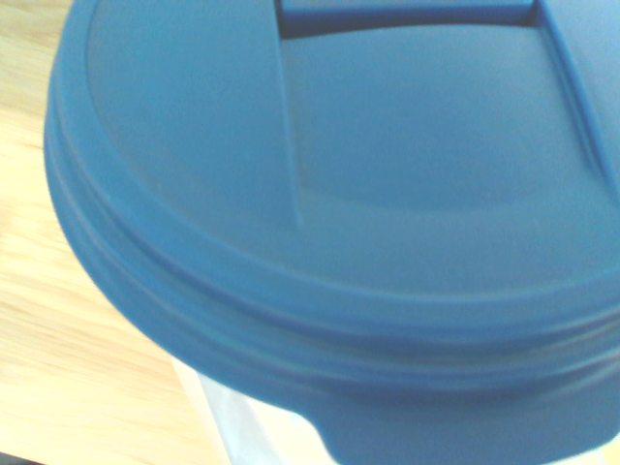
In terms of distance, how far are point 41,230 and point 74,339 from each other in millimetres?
72

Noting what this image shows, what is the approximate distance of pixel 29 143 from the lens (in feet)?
1.255

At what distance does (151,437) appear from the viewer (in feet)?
1.154

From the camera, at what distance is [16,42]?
1.319ft

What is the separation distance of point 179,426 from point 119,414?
0.036 metres

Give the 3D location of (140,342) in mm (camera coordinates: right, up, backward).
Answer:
(-105, -71, -363)

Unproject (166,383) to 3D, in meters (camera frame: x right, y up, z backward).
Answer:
(-0.088, -0.095, -0.359)

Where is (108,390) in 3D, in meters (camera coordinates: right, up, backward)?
(-0.122, -0.098, -0.355)

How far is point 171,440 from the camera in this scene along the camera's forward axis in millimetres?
352

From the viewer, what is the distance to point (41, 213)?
1.223 ft

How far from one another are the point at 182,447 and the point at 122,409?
42 mm

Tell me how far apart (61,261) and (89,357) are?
0.204 feet

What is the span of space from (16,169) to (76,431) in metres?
0.167

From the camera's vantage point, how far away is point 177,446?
1.153 feet

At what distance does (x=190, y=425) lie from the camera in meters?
0.355

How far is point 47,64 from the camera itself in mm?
398

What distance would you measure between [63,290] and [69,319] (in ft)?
0.060

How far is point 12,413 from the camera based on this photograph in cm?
34.3
